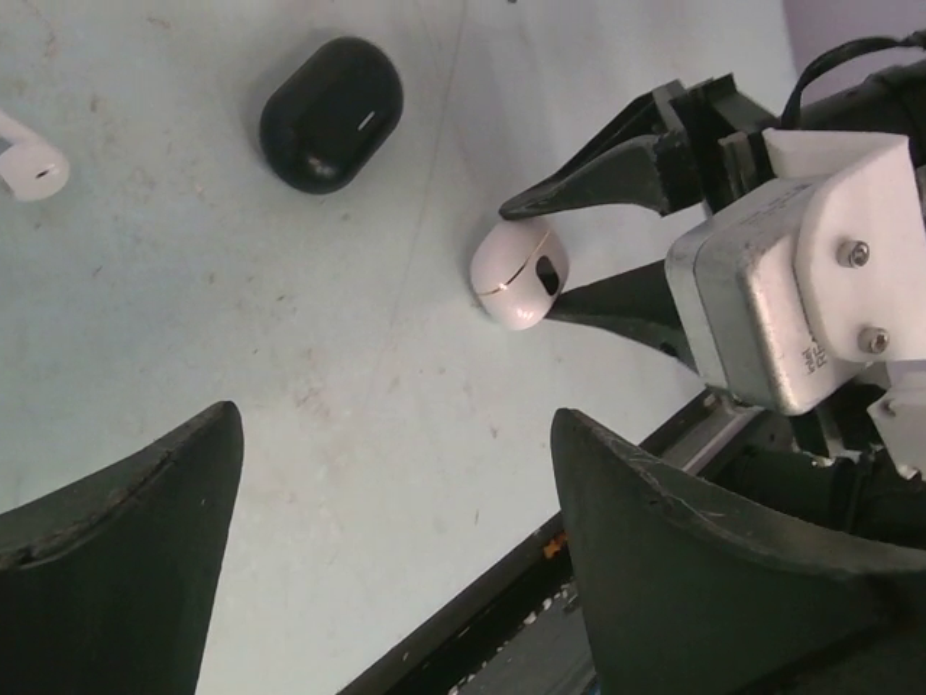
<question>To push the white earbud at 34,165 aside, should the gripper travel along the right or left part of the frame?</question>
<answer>Left</answer>
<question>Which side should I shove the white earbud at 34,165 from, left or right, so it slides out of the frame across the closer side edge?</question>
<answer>Right</answer>
